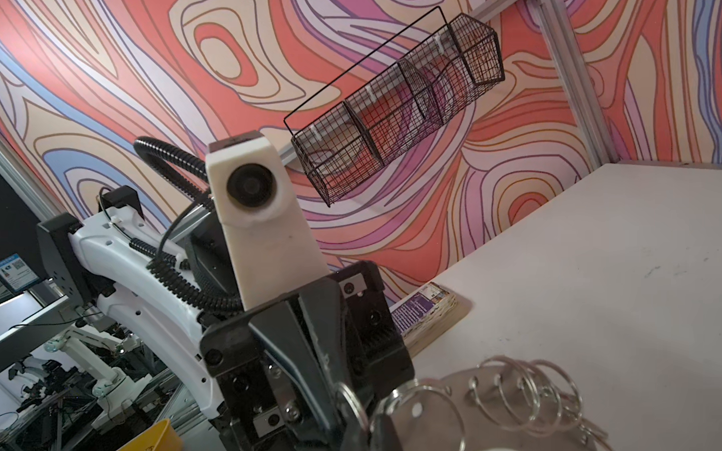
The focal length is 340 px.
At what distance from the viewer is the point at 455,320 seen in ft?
1.784

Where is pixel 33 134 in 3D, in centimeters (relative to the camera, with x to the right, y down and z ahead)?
(-60.1, -15.3, 63.8)

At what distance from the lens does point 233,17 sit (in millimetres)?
627

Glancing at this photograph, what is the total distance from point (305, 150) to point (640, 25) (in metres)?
0.585

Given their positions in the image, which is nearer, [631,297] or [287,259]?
[287,259]

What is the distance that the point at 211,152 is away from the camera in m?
0.164

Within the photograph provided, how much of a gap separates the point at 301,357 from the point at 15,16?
82.1cm

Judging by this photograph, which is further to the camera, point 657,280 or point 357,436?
point 657,280

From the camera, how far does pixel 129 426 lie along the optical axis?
107.7 centimetres

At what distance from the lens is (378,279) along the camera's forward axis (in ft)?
0.678

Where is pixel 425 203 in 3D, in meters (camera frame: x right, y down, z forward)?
(0.140, -0.041, 0.731)

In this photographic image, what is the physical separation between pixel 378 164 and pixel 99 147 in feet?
1.734

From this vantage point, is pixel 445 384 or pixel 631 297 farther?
pixel 631 297

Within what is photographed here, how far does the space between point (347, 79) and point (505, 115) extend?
335 millimetres

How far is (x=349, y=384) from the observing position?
0.113m

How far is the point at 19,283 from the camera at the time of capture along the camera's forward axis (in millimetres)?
737

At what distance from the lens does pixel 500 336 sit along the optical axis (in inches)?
18.26

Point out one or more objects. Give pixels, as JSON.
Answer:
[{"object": "key ring", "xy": [535, 405]}]
